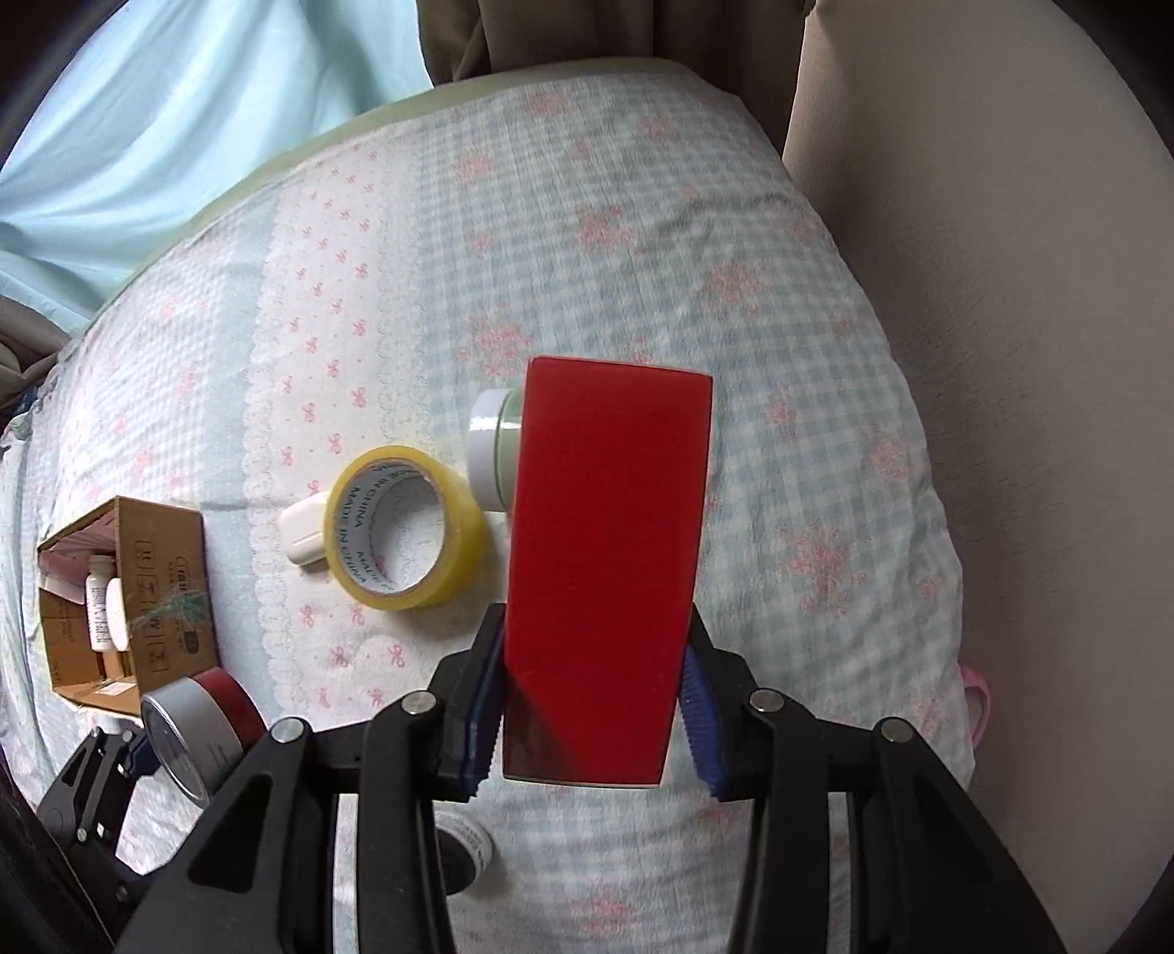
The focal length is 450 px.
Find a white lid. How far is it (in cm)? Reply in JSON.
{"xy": [486, 409], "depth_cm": 21.9}
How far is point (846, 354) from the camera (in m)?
0.273
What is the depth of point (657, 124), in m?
0.313
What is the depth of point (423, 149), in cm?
32.7
